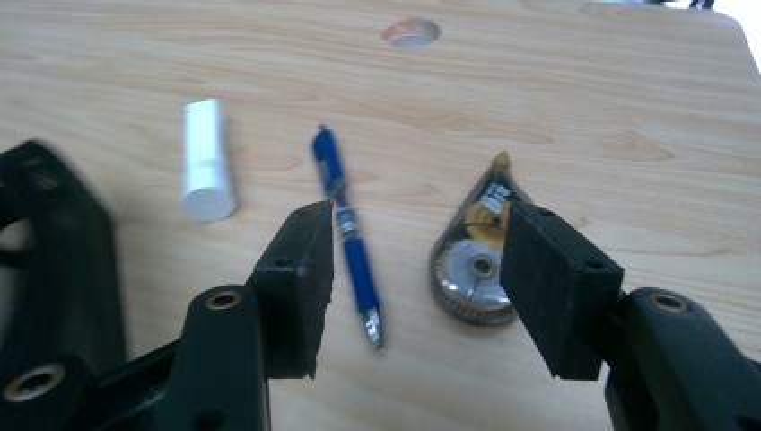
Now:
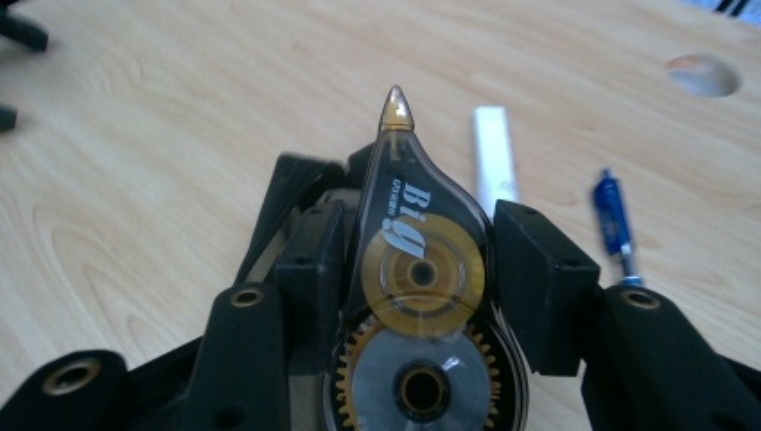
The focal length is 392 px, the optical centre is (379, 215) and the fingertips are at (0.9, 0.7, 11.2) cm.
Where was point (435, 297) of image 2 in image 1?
out of view
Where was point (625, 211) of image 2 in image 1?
[340, 155]
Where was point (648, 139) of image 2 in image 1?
[366, 92]
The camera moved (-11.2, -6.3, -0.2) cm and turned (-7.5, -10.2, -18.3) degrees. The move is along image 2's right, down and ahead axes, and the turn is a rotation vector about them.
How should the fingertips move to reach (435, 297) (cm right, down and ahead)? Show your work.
Match in image 1: out of view, so can't triangulate
Depth by eye: about 9.0 cm
Right of the camera = (x - centre x) * depth / focal length = (435 - 379) * 9.0 / 392 = 1.3 cm
Down from the camera = (y - centre y) * depth / focal length = (297 - 215) * 9.0 / 392 = 1.9 cm
Offset = (right, down, depth) - fingertips = (1.3, 1.9, 9.0) - (0.9, 0.7, 11.2) = (0.4, 1.2, -2.2) cm
Between the fingers? yes
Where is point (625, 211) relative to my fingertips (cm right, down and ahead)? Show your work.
Match in image 1: (340, 155)
Lens distortion: small
Corrected for the turn = (340, 155) rotated by (7.5, 10.2, 18.3) degrees = (439, 103)
Parallax in x = 439 - 625 = -186 px
Pixels from centre = 439 - 379 = 60 px
Depth = (focal length * move right - pixels from centre * move ahead) / parallax = (392 * (-11.2) - 60 * (-0.2)) / (-186) = (-4390.4 - (-12)) / (-186) = -4378.4 / (-186) = 23.5 cm
Right of the camera: about 14.9 cm
Down from the camera: about -0.2 cm
Offset = (right, down, depth) - fingertips = (14.9, -0.2, 23.5) - (0.9, 0.7, 11.2) = (14.0, -0.9, 12.3) cm
Between the fingers? no
